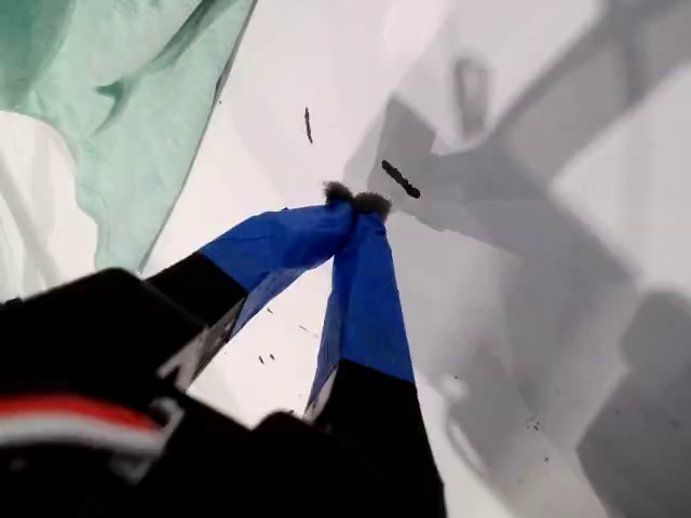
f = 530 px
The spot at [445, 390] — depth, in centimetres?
21.8

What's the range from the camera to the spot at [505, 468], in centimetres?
20.7

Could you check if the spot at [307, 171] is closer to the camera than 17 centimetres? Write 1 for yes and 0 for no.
0

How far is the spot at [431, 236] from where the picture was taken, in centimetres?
20.1

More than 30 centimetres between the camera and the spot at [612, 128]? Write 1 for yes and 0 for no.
0

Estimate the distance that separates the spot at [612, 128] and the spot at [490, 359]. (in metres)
0.091

